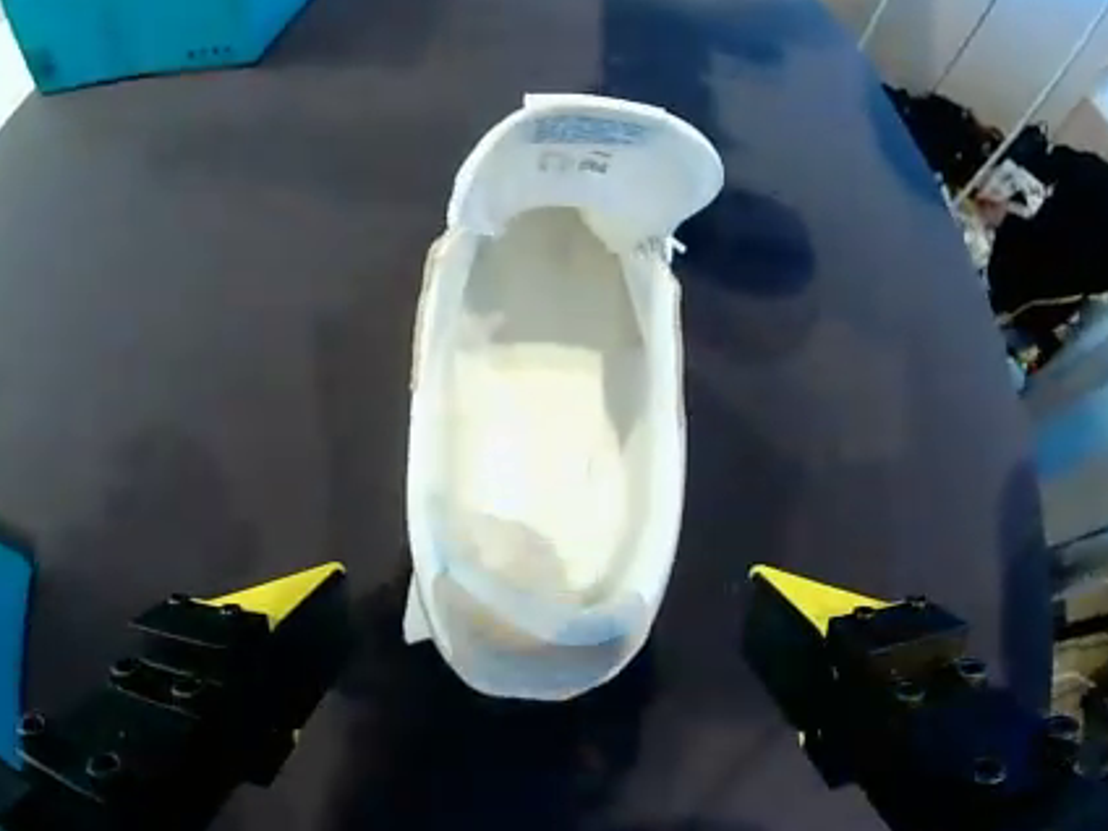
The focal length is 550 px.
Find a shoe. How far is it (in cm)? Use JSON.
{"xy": [550, 432], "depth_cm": 24.7}
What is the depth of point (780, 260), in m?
0.337
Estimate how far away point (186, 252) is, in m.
0.279
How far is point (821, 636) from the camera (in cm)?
7.1
